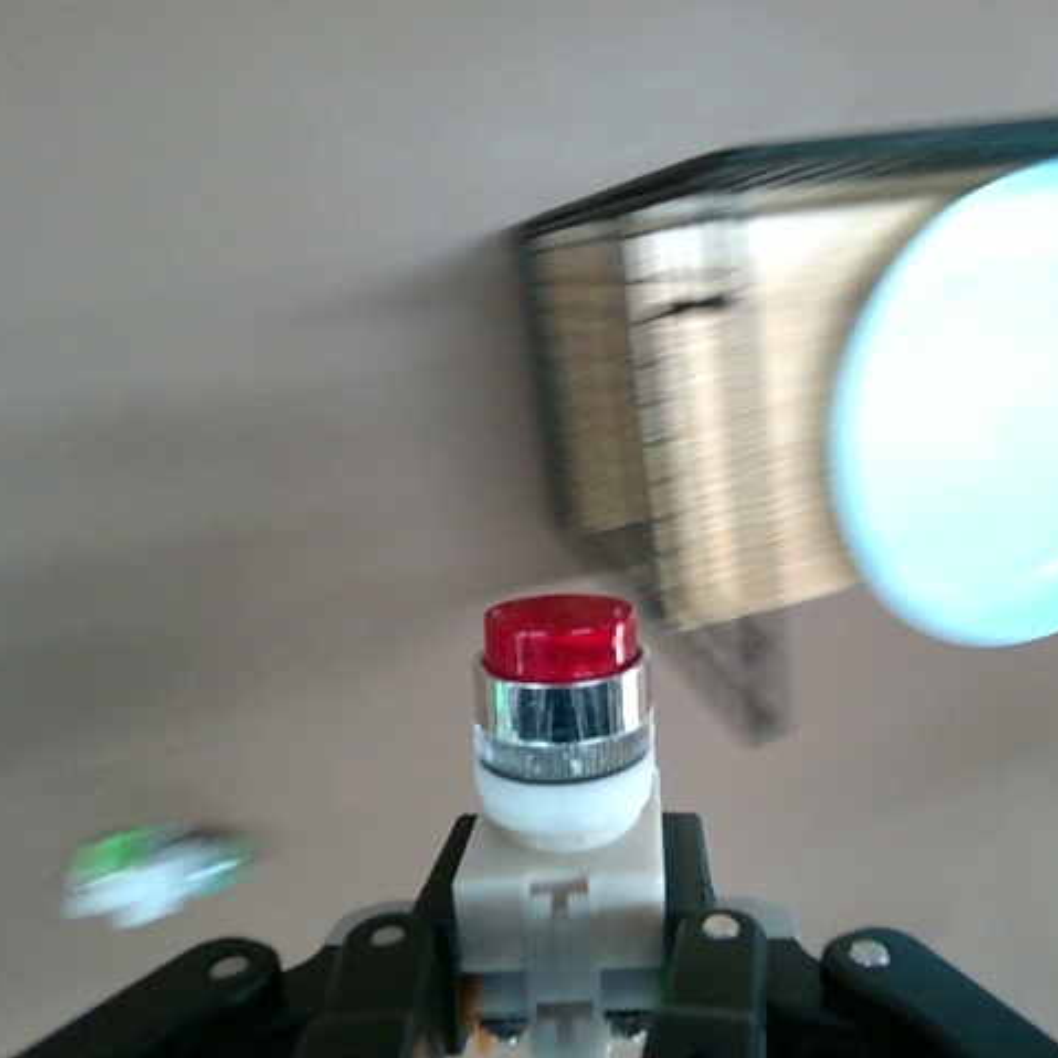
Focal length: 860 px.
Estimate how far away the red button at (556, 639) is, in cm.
13.2
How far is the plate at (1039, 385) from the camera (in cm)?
35.1
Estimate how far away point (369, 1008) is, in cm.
9.4
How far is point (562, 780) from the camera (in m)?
0.125
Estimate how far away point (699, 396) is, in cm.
30.4
